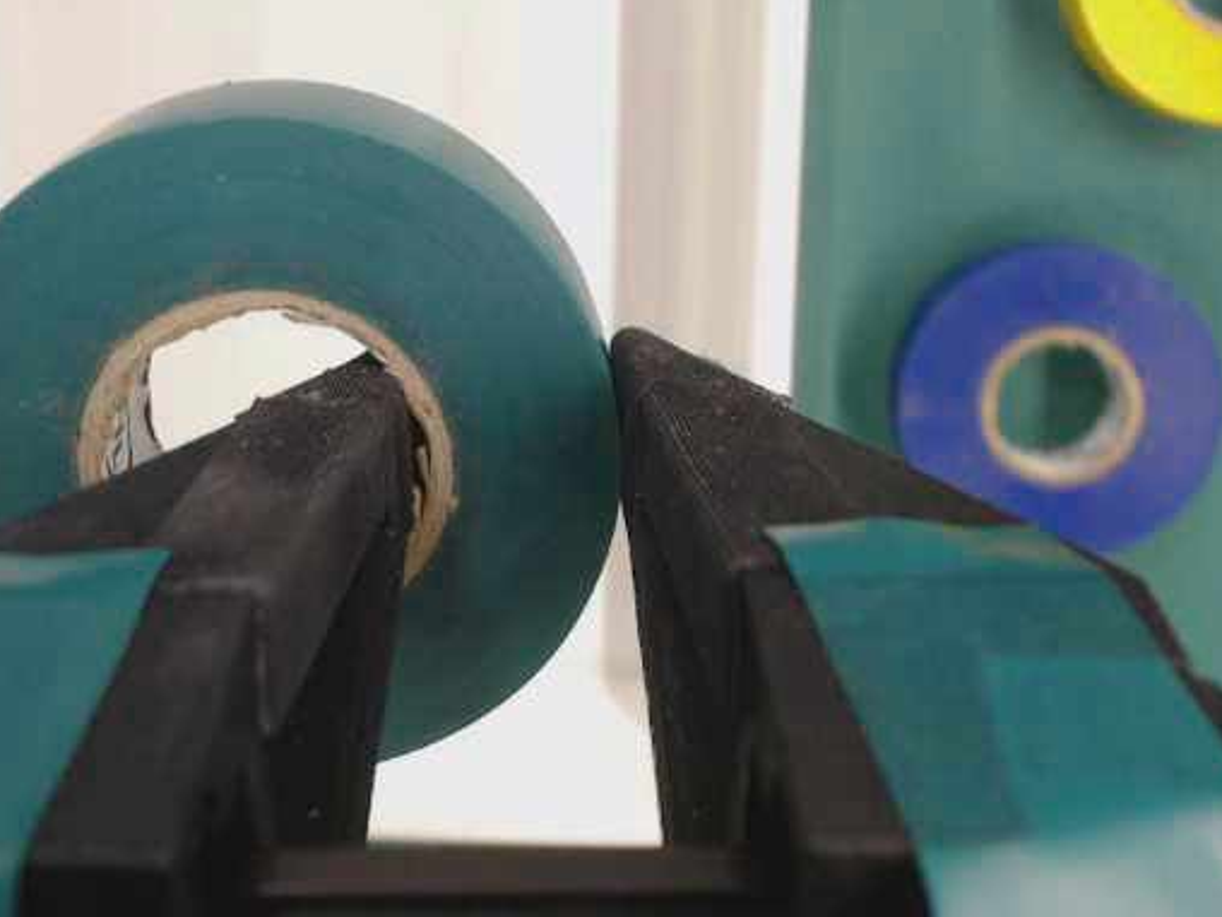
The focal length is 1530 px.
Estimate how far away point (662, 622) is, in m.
0.12
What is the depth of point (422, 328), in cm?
14.6
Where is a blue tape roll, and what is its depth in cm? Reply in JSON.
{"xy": [1105, 489], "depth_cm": 36.4}
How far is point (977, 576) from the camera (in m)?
0.09
